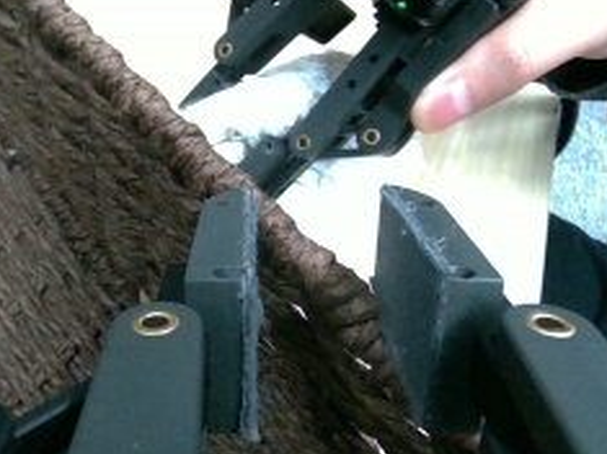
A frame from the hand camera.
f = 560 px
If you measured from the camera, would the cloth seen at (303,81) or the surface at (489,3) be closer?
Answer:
the surface at (489,3)
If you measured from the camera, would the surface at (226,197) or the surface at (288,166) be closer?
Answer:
the surface at (226,197)
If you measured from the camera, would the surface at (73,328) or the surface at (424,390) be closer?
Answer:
the surface at (424,390)
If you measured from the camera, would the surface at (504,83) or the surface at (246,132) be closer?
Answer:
the surface at (504,83)
